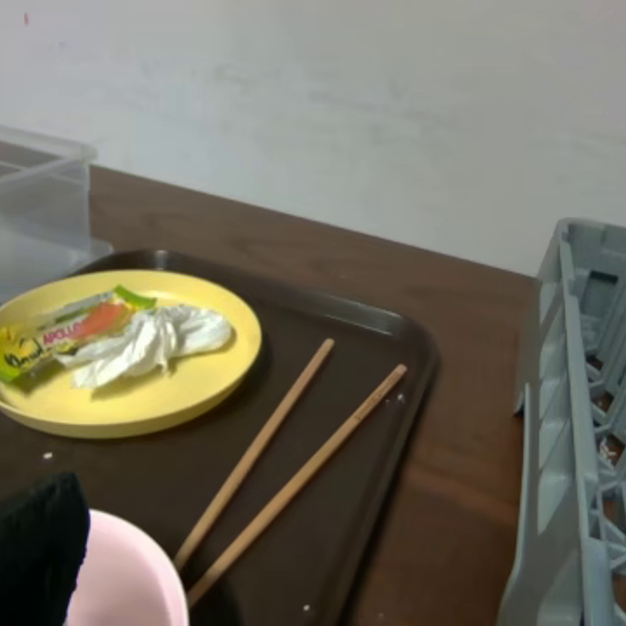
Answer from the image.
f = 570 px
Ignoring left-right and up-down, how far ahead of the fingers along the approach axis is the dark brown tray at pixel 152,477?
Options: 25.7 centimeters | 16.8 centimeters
16.8 centimeters
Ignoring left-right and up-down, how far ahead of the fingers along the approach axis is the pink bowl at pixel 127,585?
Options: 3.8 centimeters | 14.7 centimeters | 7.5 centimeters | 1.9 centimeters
7.5 centimeters
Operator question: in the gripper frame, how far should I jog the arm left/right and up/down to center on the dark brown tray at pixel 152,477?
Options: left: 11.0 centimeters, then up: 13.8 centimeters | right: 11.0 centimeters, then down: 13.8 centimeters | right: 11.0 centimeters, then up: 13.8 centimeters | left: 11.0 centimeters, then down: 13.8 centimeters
left: 11.0 centimeters, then down: 13.8 centimeters
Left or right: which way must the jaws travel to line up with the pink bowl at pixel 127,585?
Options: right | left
left
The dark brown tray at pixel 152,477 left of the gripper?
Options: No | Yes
Yes
